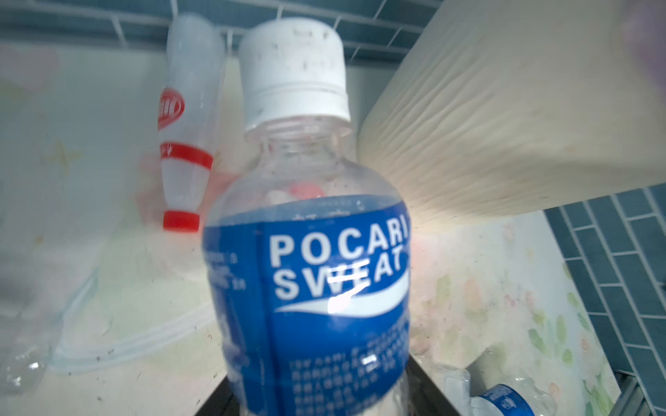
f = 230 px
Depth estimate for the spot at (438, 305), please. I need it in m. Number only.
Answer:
0.349
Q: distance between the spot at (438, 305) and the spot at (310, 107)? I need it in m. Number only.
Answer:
0.360
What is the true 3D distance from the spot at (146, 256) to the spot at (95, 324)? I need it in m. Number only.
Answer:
0.062
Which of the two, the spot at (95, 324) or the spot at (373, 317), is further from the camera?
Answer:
spot at (95, 324)
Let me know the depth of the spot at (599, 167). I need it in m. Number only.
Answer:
0.163
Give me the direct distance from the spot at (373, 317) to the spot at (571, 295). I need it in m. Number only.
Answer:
0.679
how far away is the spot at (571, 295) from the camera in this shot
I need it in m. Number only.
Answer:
0.494
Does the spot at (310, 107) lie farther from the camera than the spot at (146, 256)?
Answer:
No
